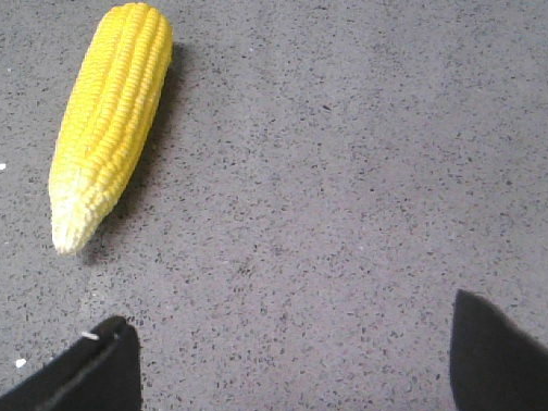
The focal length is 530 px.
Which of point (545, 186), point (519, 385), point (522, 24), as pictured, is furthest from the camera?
point (522, 24)

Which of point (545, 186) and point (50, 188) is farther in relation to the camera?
point (545, 186)

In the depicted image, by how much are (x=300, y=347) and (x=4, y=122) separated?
9.81 inches

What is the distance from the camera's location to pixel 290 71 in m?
0.386

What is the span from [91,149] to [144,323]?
98 millimetres

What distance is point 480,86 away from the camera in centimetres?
36.9

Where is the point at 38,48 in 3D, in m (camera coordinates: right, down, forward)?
(-0.175, -0.117, 0.407)

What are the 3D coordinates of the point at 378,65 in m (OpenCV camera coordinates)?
(0.076, -0.101, 0.385)

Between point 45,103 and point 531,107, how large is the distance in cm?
32.9

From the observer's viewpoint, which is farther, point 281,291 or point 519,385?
point 281,291

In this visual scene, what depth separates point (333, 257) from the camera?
29.8cm

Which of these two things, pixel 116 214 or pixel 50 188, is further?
pixel 116 214

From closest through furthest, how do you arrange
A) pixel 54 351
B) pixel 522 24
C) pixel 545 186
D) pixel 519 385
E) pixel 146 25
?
1. pixel 519 385
2. pixel 54 351
3. pixel 545 186
4. pixel 146 25
5. pixel 522 24

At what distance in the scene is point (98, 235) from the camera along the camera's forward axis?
31.3cm

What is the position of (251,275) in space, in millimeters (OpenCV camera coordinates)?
(-12, 38, 293)

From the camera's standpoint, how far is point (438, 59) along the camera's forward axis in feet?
1.269

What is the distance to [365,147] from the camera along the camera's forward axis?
1.124 feet

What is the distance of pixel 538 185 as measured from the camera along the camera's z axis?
1.050 feet

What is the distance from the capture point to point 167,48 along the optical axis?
0.362 meters

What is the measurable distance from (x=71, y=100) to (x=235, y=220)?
0.119 m

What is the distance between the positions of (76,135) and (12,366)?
4.86 inches

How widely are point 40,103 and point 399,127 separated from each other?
0.800 ft

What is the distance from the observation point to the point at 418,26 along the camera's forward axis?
409 mm
